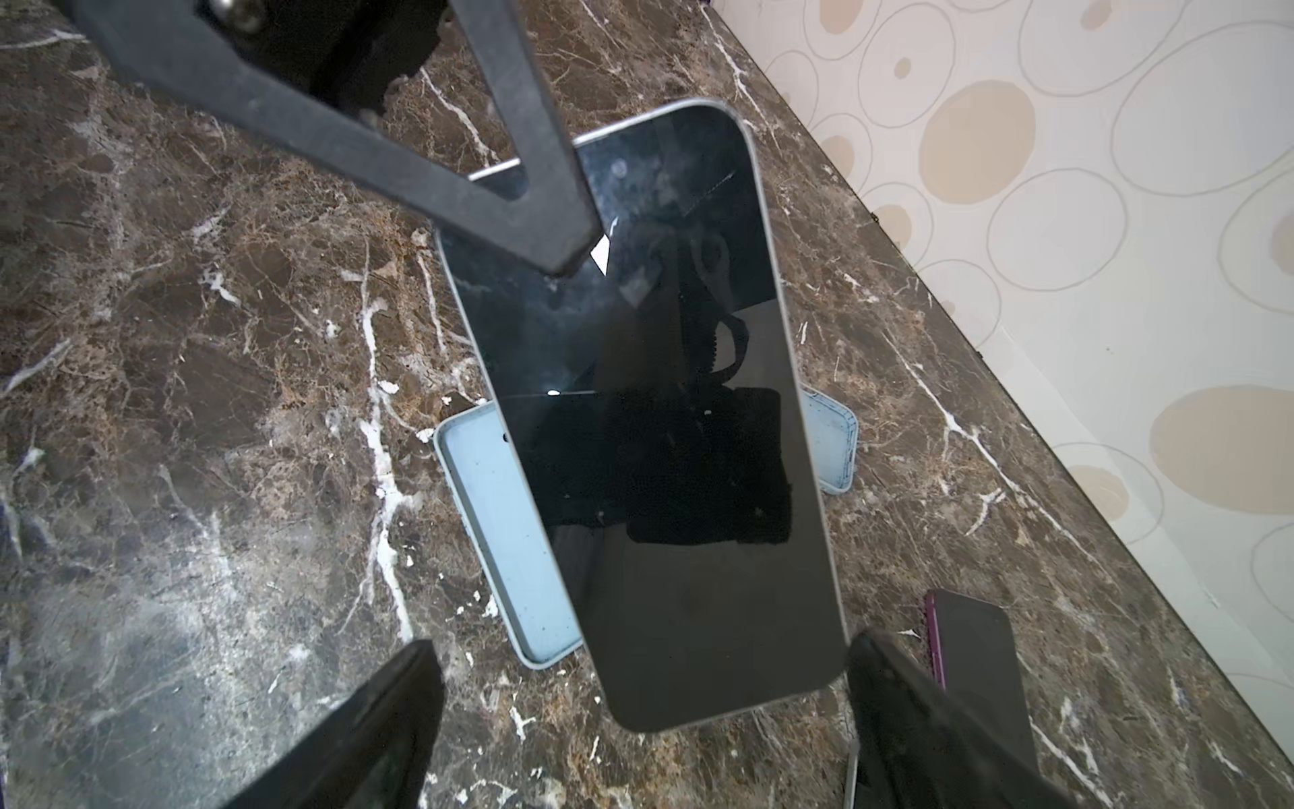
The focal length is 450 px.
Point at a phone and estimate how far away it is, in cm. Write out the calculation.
Location: (635, 355)
Endpoints: (578, 138), (742, 708)
Size in pixels = sqrt((742 - 578)**2 + (708 - 138)**2) = 593 px
Real size ~ 14.3 cm
Distance from the camera = focal length * real size / size in pixels = 450 * 14.3 / 593 = 10.9 cm
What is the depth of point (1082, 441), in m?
0.455
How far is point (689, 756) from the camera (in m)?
0.253
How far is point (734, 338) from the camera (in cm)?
10.4
